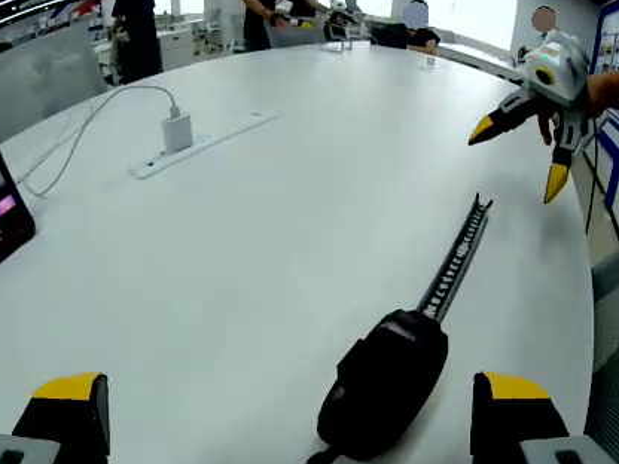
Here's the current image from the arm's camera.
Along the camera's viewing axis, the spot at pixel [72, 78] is 71.3 centimetres out.
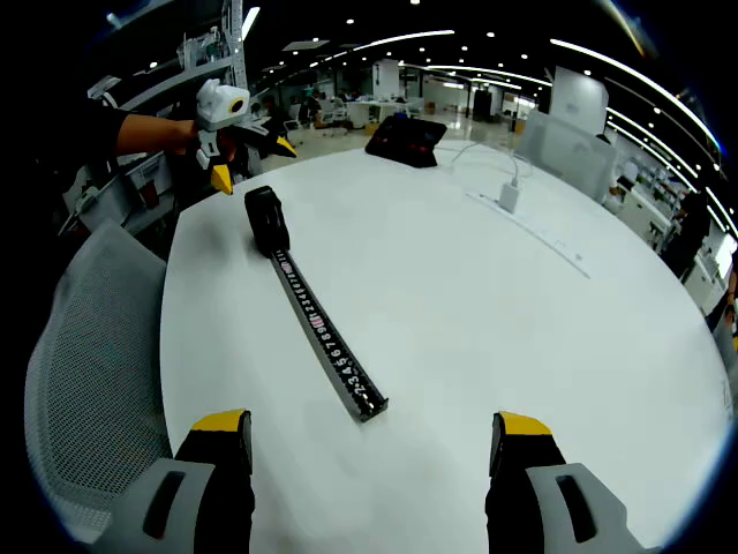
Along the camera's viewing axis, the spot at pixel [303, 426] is 16.7 centimetres out.
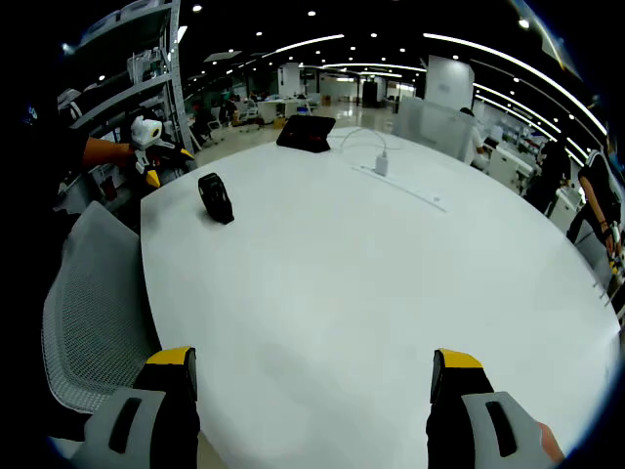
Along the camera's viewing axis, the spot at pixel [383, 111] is 401.3 centimetres out.
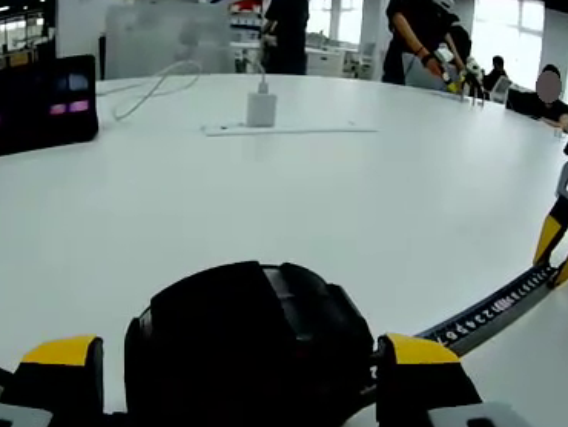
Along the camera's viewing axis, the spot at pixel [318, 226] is 27.8 centimetres out.
